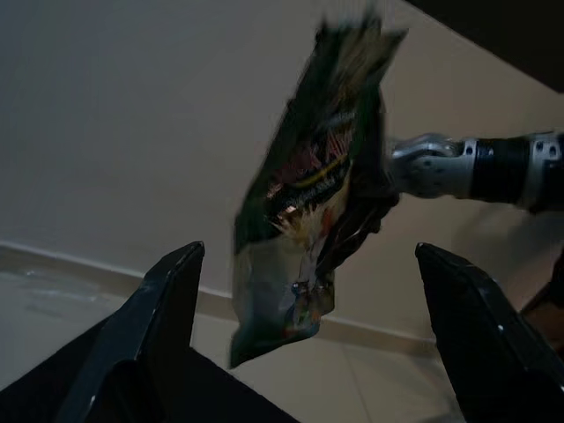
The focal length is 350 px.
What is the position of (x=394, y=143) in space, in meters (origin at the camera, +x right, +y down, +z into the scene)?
(0.100, -0.061, 0.314)

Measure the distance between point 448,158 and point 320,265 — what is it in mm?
163

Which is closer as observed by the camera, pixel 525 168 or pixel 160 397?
pixel 160 397

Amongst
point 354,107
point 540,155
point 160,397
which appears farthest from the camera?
point 540,155

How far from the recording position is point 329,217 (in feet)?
0.67

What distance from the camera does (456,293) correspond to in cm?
8.6

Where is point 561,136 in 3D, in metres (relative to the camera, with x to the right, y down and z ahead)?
(0.227, -0.061, 0.282)

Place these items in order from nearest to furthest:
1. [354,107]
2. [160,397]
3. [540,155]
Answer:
1. [160,397]
2. [354,107]
3. [540,155]

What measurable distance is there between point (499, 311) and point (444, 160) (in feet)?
0.80

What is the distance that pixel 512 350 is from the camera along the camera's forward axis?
6.7cm

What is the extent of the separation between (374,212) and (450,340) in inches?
6.81

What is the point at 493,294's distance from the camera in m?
0.08

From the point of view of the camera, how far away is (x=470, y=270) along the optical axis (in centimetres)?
8.6

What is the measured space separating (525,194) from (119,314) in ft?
1.07

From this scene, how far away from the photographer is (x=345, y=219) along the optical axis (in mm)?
233

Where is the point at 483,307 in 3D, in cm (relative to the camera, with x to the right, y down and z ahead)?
(4.4, 2.1, 7.7)

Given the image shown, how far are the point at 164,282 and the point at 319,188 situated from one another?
124 millimetres

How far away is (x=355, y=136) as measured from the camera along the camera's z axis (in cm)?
19.6

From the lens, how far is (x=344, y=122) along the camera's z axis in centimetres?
18.5

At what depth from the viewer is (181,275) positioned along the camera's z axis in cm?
8.5

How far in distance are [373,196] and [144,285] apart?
191mm

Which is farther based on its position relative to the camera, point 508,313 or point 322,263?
point 322,263

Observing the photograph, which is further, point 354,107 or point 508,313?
point 354,107
